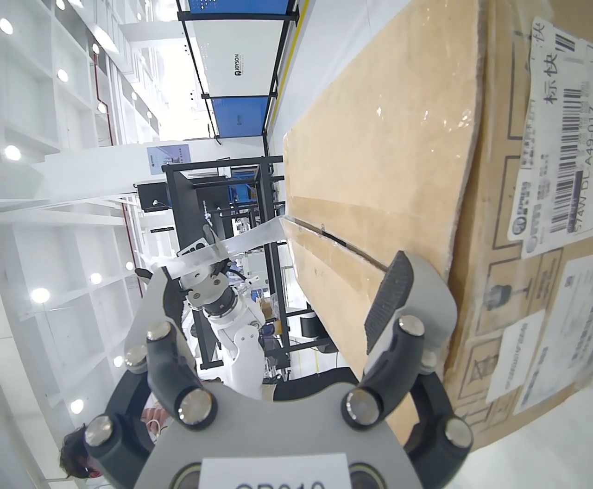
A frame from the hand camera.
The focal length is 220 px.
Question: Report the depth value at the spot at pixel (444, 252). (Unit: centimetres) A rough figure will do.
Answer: 8

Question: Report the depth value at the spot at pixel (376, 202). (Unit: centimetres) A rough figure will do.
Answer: 12

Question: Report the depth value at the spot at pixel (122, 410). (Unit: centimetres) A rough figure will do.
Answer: 6

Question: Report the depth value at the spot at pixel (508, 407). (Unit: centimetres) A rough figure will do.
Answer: 10

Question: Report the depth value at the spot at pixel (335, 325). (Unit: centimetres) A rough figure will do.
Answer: 21

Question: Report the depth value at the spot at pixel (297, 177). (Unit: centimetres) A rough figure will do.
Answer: 26

